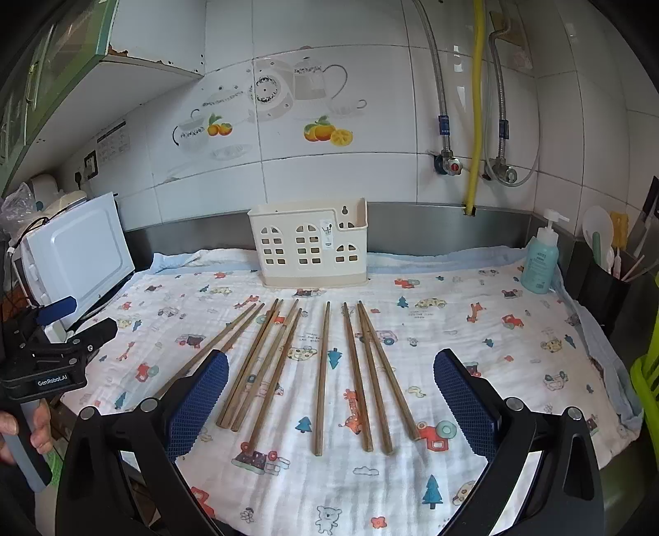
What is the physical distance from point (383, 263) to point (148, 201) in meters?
0.65

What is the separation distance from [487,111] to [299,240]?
46.7cm

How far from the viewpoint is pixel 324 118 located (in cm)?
43.9

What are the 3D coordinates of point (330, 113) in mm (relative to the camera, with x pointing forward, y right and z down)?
(432, 5, -338)

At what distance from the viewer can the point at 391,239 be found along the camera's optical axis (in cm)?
52.8

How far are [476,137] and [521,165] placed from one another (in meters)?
0.15

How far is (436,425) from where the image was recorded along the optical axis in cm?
20.6

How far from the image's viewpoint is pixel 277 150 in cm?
48.0

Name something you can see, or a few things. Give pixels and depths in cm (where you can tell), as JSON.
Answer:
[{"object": "printed cloth", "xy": [494, 330], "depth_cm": 30.7}, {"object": "blue soap bottle", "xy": [540, 259], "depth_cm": 34.8}, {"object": "dark utensil cup", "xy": [606, 288]}, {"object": "cream plastic utensil holder", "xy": [309, 243], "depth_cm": 40.7}, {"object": "white appliance", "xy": [78, 255]}]

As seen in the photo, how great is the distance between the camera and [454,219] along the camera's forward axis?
0.49 metres

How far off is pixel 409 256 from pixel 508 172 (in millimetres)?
284

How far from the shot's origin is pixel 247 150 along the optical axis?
48.3 centimetres

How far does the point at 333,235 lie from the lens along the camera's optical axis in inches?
15.66

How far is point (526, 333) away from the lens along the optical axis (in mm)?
287

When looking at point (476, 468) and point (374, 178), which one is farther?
point (374, 178)

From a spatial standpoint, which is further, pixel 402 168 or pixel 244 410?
pixel 402 168

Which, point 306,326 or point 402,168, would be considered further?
point 402,168

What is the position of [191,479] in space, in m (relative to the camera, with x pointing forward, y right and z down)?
(0.159, -0.132, 0.190)
